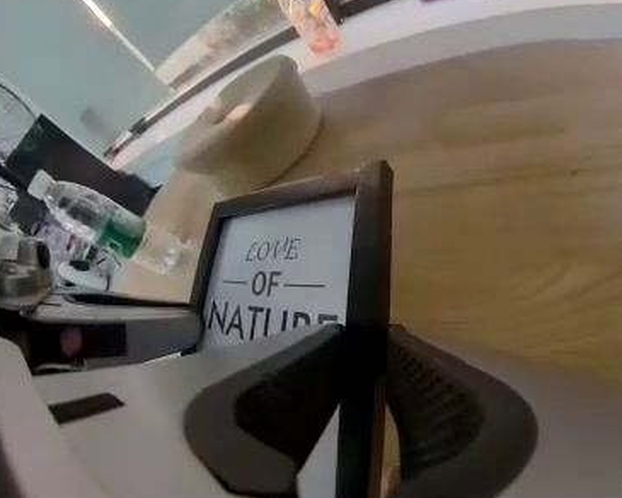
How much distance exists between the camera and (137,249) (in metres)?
0.358

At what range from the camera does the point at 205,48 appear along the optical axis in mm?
1010

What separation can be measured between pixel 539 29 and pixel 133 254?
919mm

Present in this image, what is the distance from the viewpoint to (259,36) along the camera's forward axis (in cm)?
92.2

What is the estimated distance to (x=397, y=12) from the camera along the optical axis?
21.01 inches

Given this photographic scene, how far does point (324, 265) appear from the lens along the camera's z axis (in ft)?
0.429

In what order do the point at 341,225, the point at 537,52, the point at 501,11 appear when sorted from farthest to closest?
the point at 501,11
the point at 537,52
the point at 341,225

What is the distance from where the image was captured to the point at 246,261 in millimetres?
165

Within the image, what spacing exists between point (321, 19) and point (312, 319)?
817 mm

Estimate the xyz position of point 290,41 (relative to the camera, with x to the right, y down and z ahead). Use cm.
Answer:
(-12.1, -84.6, 87.0)

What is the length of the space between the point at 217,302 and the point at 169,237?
0.269m

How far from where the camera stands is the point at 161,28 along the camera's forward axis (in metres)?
0.868

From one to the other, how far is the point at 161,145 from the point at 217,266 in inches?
55.48

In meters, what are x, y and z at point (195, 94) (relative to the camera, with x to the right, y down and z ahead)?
(-0.696, -0.835, 1.277)

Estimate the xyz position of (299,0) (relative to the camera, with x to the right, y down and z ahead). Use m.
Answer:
(-0.069, -0.707, 0.546)

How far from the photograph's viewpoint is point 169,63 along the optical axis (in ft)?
3.660

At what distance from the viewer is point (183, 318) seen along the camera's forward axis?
0.179 m

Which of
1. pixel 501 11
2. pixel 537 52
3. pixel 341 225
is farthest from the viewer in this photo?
pixel 501 11

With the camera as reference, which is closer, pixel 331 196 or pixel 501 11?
pixel 331 196

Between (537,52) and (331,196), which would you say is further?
(537,52)

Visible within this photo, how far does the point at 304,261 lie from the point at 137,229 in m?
0.329

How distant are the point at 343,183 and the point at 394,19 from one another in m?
0.756
